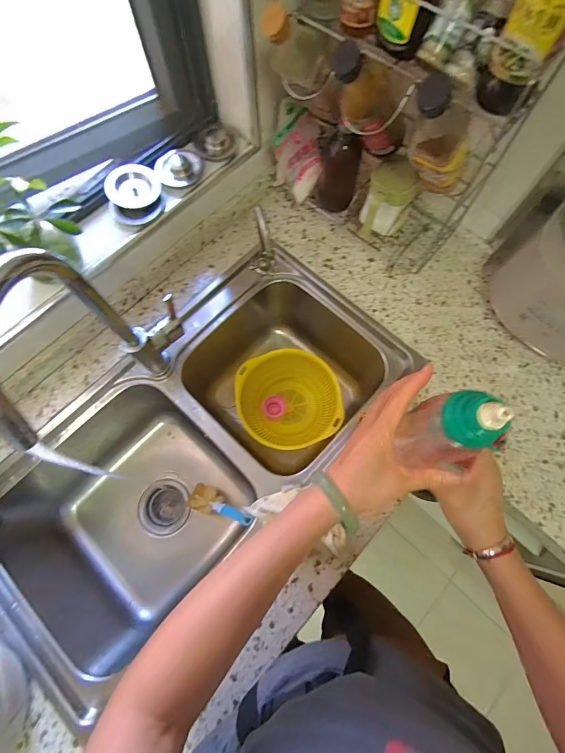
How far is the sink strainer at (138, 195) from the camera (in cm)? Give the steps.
Opposite edges: (134, 163), (134, 227)
Real size parallel to the image plane ≈ 10.9 cm
Apparent size = 227 − 163 = 64 px
Focal length ≈ 350 px
Distance = focal length × real size ÷ apparent size = 350 × 10.9 ÷ 64 = 59.6 cm
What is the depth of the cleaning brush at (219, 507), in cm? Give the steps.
Opposite edges: (189, 496), (254, 518)
Real size parallel to the image plane ≈ 13.6 cm
Apparent size = √((254 − 189)² + (518 − 496)²) = 69 px
Distance = focal length × real size ÷ apparent size = 350 × 13.6 ÷ 69 = 69.0 cm
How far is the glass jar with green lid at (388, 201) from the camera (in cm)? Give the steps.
Opposite edges: (403, 156), (379, 236)
Real size parallel to the image plane ≈ 14.4 cm
Apparent size = √((403 − 379)² + (236 − 156)²) = 84 px
Distance = focal length × real size ÷ apparent size = 350 × 14.4 ÷ 84 = 60.0 cm
